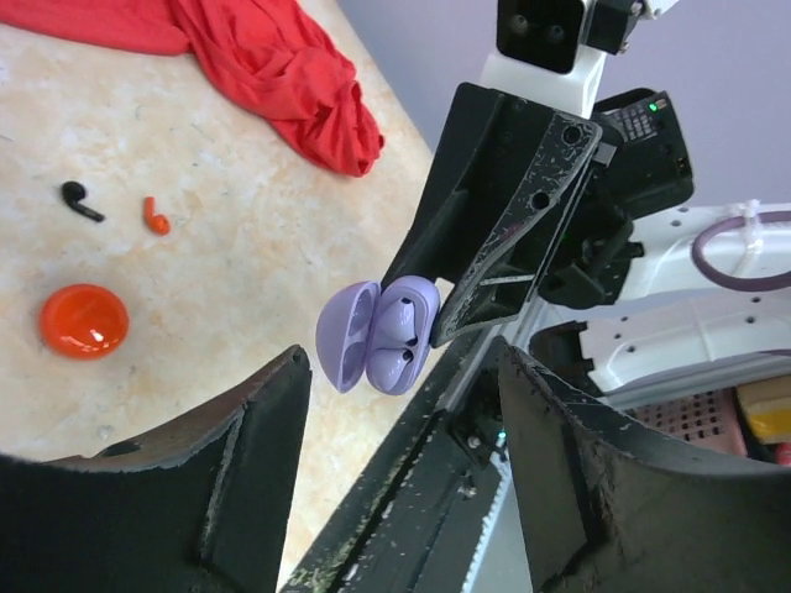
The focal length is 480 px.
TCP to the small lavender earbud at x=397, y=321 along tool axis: 26 millimeters
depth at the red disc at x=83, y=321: 295 millimeters
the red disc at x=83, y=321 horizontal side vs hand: Left
